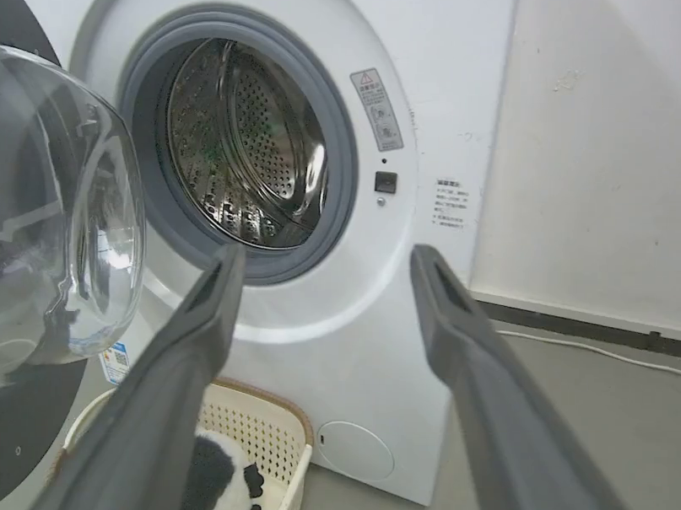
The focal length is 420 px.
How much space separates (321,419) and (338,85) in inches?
17.29

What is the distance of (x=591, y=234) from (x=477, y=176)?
0.625 m

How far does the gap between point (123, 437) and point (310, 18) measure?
1.349 ft

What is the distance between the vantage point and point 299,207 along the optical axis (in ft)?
2.907

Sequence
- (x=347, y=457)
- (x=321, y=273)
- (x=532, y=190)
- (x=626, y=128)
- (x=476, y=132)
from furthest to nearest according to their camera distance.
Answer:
(x=532, y=190), (x=626, y=128), (x=347, y=457), (x=321, y=273), (x=476, y=132)

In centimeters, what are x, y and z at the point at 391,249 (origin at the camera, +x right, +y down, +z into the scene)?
(5.5, -0.6, 45.7)

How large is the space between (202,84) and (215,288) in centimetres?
60.8

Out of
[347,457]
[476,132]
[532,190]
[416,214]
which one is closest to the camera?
[476,132]

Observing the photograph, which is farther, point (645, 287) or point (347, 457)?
point (645, 287)

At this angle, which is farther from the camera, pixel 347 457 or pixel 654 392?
pixel 654 392

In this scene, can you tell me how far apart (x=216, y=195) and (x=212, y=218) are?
8.5 centimetres

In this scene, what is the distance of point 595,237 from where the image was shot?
865 millimetres

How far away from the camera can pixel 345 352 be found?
1.709ft

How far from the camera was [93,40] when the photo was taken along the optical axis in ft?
1.583

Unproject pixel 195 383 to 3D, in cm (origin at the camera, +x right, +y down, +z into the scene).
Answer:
(-2.8, 2.5, 8.0)

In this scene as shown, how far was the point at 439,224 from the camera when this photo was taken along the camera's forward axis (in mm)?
407

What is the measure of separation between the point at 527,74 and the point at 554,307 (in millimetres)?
504

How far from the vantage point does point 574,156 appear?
0.816m

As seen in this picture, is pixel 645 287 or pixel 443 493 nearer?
pixel 443 493

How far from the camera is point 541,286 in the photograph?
0.947 meters

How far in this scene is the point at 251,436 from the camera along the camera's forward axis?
0.631 m

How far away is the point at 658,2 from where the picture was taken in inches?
26.51

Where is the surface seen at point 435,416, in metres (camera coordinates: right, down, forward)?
(0.113, 0.192, 0.513)
